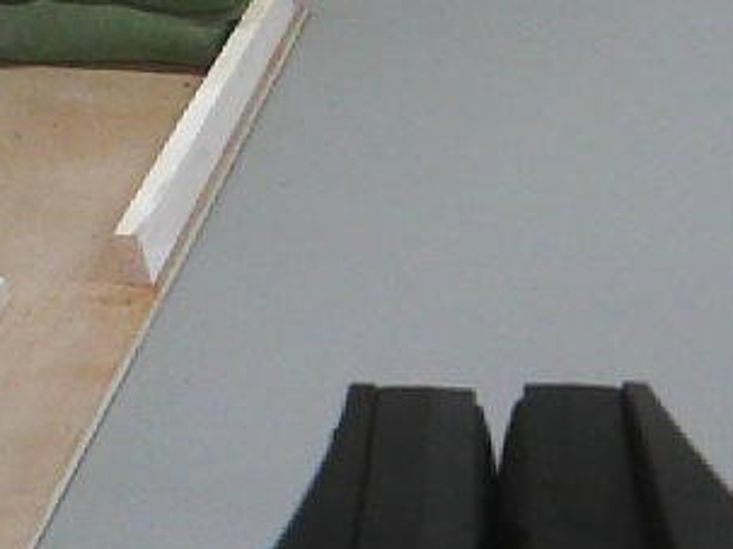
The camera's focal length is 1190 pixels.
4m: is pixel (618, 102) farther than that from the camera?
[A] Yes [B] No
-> [B]
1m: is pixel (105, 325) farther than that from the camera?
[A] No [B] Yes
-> [B]
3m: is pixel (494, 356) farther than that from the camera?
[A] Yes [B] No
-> [B]
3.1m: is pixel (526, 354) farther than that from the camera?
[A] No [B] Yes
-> [A]
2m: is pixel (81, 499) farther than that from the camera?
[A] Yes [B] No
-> [B]
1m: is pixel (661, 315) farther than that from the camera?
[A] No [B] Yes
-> [B]
